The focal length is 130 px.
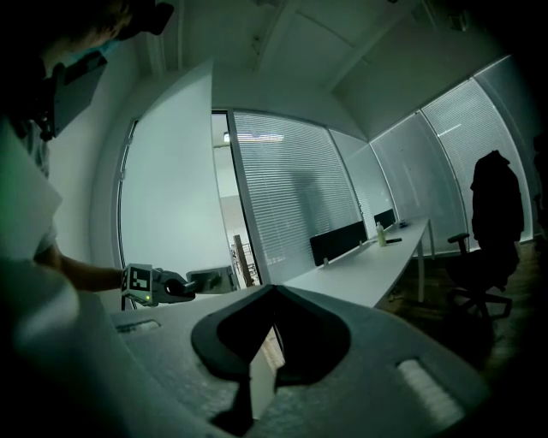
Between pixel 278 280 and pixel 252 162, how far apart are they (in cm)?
89.1

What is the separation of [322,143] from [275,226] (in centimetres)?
115.8

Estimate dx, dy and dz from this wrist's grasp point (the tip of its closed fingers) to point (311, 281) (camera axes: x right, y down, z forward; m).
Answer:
(0.236, 0.335, 0.652)

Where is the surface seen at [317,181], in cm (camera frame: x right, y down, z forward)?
(39.7, -36.1, 115.8)

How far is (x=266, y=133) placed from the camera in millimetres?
1057

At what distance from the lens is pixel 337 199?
1.22 meters

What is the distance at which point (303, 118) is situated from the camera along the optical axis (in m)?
1.27

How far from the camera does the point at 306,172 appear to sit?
3.716 ft

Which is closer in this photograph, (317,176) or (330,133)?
(317,176)

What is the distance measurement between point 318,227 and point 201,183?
960 millimetres

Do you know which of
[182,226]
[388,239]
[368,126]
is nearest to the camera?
[182,226]

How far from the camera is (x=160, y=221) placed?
2.097 ft

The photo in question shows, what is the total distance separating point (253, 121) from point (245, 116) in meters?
0.10

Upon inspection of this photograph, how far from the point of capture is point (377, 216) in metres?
1.39

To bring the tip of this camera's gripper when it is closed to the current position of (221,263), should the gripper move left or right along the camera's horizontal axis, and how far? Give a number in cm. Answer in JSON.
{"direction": "left", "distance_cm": 32.4}

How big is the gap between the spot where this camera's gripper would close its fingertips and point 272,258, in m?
0.79

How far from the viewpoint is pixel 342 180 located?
4.321ft

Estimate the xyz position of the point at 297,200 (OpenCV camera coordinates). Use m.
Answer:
(0.182, -0.158, 1.033)

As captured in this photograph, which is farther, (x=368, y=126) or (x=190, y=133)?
(x=368, y=126)

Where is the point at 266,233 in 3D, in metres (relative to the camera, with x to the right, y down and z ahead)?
(-0.058, 0.091, 0.888)

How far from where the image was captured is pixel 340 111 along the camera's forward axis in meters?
1.74

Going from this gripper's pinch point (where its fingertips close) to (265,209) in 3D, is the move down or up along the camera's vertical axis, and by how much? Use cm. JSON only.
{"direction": "up", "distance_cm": 13.1}

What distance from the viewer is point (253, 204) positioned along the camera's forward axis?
88.6 centimetres

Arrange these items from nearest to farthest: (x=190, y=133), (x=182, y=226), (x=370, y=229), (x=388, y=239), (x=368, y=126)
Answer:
(x=182, y=226), (x=190, y=133), (x=388, y=239), (x=370, y=229), (x=368, y=126)

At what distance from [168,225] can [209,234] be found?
0.878 feet

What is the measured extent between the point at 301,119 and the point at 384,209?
1679 mm
